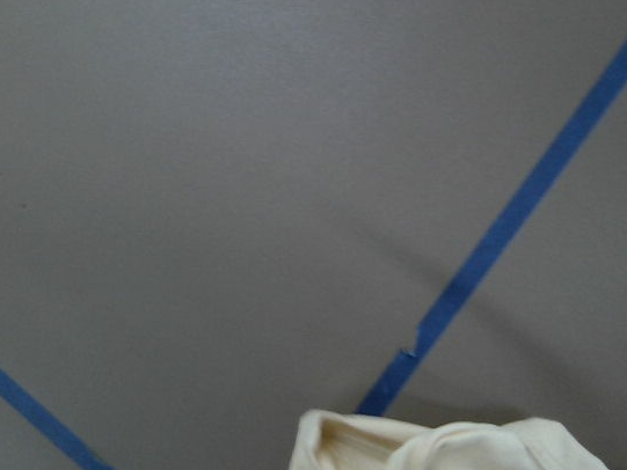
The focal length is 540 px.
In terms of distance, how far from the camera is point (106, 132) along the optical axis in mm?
259

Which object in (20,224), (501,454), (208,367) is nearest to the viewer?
(501,454)

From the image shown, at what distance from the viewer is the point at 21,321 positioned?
0.262 m

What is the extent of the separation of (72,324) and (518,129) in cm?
22.2

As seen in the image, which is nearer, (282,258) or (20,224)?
(282,258)

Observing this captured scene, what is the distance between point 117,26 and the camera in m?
0.261

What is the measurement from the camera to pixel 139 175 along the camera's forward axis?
0.255 m

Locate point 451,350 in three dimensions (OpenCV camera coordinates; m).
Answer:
(0.058, 0.048, 0.224)

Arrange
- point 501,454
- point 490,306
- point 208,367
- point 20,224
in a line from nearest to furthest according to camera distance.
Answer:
point 501,454, point 490,306, point 208,367, point 20,224

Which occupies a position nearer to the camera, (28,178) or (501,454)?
(501,454)

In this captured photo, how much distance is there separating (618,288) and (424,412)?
9.3cm

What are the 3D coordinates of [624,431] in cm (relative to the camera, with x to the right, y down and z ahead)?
(12.2, 7.7, 21.0)

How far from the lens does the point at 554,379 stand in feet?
0.710

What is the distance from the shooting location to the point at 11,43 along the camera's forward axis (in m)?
0.272

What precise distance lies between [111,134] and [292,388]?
14.7 centimetres

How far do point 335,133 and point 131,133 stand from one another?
9.9 centimetres

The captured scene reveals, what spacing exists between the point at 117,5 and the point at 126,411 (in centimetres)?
19.6

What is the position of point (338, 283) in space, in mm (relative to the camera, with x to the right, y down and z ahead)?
(11, 21, 235)

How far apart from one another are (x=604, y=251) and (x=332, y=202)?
0.113 meters

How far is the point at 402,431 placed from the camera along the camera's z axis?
21.2 centimetres

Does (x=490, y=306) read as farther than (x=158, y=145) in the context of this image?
No

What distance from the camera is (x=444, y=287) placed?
0.227m

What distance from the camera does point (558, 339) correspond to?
21.7cm
